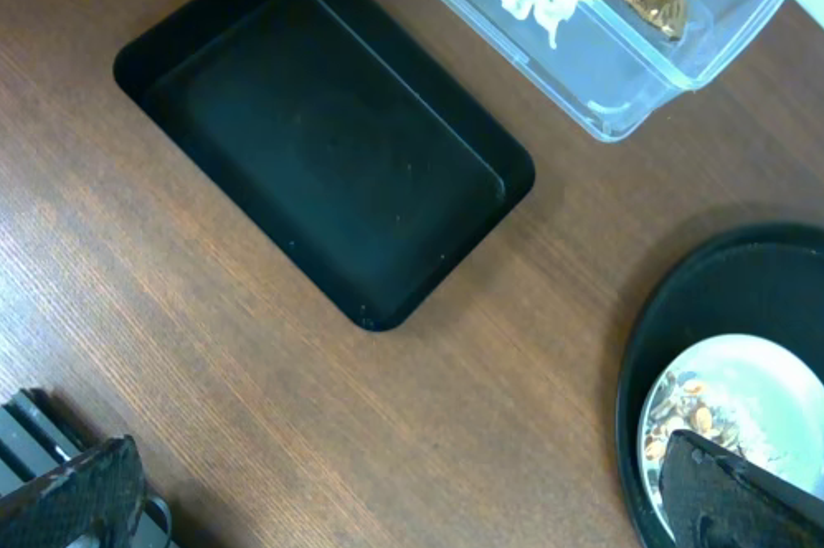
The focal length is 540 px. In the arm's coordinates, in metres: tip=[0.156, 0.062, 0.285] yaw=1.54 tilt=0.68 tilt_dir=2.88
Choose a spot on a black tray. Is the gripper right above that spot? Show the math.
Black tray: at (367, 164)
Spot straight below the gripper: (326, 402)
Gap right in the picture ≈ 0.024 m
Gap up in the picture ≈ 0.185 m
Picture right, in the arm's axes = (cos(yaw), sin(yaw)) = (cos(1.54), sin(1.54)) = (0.031, 1.000)
Picture up, in the arm's axes = (-sin(yaw), cos(yaw)) = (-1.000, 0.031)
Move = gap right × picture right + gap up × picture up = 0.024 × (0.031, 1.000) + 0.185 × (-1.000, 0.031) = (-0.184, 0.030) m
Goal = tip + move = (0.156, 0.062) + (-0.184, 0.030) = (-0.028, 0.092) m
Length of the move = √((-0.184)² + 0.030²) = 0.186 m
Lined up (within 0.02 m)? 0.186 ≥ 0.02, so no
